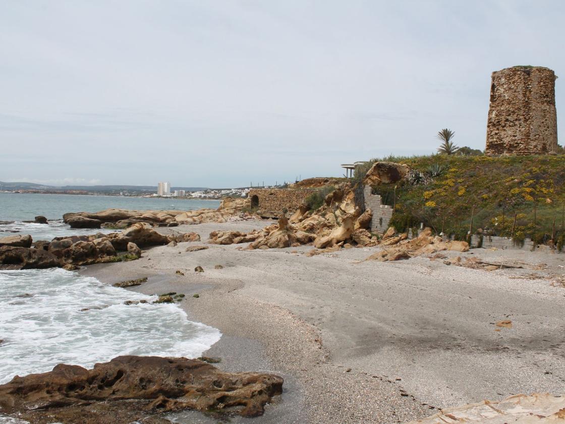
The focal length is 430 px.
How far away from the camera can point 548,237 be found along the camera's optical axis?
14.6 metres

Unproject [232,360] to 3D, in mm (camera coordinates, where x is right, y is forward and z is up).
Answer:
(-891, 7665, -2667)

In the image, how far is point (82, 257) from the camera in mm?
19792

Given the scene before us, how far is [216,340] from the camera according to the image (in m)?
8.77

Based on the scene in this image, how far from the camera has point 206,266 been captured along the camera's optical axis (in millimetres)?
17467

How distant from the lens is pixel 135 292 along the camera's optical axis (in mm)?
13842

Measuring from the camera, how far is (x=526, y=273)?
12.5 m

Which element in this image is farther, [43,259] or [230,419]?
[43,259]

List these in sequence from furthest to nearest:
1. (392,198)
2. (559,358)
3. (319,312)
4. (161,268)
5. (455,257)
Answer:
(392,198) > (161,268) > (455,257) > (319,312) > (559,358)

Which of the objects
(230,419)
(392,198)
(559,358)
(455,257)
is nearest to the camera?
(230,419)

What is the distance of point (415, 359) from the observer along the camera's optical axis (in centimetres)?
725

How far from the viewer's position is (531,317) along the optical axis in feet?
29.7

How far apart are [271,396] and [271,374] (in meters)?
0.69

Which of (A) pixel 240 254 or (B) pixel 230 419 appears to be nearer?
(B) pixel 230 419

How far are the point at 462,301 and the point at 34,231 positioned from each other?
118 feet

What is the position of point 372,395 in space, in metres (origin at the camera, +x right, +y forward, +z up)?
(1.28, 6.04, -2.60)

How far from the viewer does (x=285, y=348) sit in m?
8.07

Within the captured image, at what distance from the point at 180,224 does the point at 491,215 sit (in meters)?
29.1

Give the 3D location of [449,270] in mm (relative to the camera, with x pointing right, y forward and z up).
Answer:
(5208, 13279, -1838)

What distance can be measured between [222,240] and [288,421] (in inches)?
752

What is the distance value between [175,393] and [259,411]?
129 cm

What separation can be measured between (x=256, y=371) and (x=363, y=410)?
2.12 meters

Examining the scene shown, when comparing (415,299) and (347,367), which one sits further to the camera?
(415,299)
